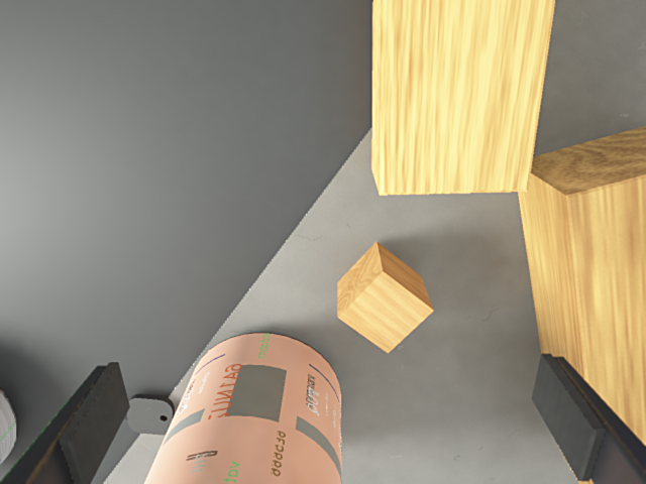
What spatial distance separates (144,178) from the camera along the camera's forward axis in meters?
0.192

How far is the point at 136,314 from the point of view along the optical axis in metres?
0.218

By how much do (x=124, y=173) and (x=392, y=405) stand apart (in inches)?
6.62

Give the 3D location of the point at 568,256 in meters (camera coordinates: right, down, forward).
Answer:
(0.081, 0.005, 0.152)

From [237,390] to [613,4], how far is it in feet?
0.642

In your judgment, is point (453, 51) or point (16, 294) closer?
point (453, 51)

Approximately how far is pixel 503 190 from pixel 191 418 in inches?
5.41

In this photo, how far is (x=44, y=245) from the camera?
20.6 cm

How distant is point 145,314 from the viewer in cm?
21.8

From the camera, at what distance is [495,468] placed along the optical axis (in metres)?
0.248

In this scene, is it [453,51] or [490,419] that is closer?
[453,51]

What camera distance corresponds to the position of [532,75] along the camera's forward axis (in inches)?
5.32

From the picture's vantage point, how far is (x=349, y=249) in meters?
0.200

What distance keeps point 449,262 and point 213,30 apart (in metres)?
0.134

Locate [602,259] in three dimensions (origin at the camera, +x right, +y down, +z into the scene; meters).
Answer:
(0.090, 0.006, 0.148)

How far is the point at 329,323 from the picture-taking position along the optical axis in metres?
0.215

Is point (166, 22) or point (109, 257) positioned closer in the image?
point (166, 22)
